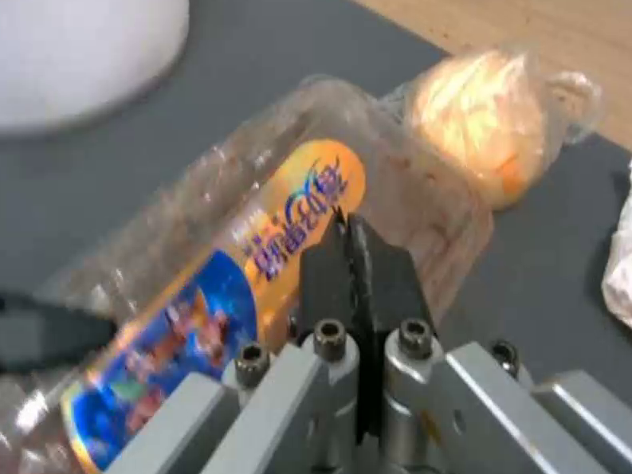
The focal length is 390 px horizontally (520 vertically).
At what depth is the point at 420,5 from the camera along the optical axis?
362mm

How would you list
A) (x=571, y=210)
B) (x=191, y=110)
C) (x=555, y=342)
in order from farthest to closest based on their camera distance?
(x=191, y=110) > (x=571, y=210) > (x=555, y=342)

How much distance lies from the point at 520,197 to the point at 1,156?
0.303 m

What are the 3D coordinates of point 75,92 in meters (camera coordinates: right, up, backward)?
(-0.143, 0.064, -0.227)

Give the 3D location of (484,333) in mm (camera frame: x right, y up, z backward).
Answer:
(76, -32, -173)

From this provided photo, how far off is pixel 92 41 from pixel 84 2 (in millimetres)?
19

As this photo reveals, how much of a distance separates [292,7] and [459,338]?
27.3 cm

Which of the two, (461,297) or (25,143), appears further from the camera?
(25,143)

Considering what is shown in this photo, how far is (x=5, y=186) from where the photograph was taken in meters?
0.220

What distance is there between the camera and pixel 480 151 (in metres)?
0.198

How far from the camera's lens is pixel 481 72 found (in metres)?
0.200

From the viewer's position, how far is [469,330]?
17.4 centimetres

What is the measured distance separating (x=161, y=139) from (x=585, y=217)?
252 mm

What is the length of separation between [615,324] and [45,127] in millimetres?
322

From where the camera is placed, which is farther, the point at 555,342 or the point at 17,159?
the point at 17,159

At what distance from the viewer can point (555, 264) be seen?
0.195 meters

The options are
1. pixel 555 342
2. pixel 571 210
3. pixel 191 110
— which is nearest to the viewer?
pixel 555 342

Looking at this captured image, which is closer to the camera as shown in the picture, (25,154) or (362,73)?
(25,154)

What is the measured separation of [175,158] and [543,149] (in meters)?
0.202

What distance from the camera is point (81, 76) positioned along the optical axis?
0.225m

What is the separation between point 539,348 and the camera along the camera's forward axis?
17.0 centimetres

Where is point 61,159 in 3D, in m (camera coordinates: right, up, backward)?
(-0.154, 0.035, -0.232)

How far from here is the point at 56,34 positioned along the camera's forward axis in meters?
0.202
